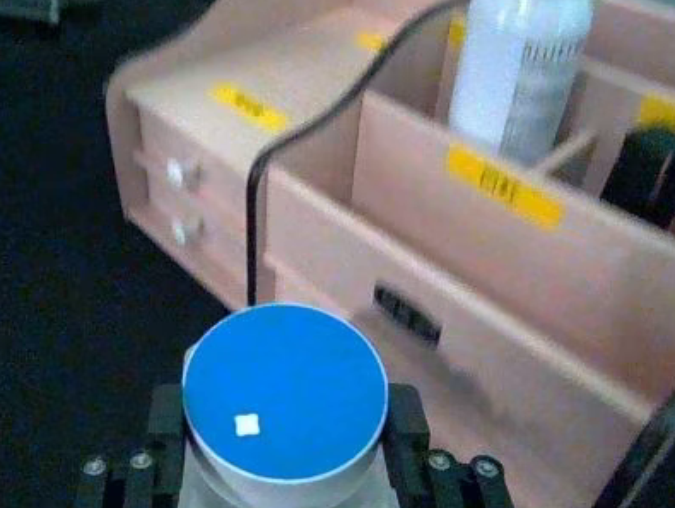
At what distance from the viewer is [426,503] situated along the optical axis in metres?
0.140

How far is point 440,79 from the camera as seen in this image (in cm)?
34.0

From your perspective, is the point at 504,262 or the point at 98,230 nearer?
the point at 504,262

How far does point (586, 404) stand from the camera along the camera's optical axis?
211 millimetres

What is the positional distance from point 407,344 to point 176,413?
0.421 feet

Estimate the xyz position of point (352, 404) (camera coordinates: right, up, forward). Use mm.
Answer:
(3, -32, 150)

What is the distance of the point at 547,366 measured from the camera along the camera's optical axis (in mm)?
215

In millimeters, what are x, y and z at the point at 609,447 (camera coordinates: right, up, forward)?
(79, -56, 212)

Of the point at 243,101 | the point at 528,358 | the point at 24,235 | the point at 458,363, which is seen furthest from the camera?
the point at 24,235

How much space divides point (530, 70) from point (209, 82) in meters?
0.164

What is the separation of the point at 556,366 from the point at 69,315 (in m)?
0.228

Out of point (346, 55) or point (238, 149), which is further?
point (346, 55)

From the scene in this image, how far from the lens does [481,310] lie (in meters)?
0.226

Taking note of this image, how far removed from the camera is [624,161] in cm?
25.7

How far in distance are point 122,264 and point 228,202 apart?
83mm

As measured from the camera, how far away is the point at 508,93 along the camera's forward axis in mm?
260

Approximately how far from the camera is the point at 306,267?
0.286 meters

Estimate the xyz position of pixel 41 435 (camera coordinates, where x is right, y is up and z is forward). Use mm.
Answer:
(-125, -77, 277)

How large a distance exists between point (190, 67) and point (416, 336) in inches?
7.67

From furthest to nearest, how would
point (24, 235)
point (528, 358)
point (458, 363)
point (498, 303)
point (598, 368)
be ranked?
point (24, 235) → point (498, 303) → point (598, 368) → point (458, 363) → point (528, 358)

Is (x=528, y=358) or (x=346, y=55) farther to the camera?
(x=346, y=55)

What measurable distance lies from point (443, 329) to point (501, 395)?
0.092ft

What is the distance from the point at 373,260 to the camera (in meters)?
0.252
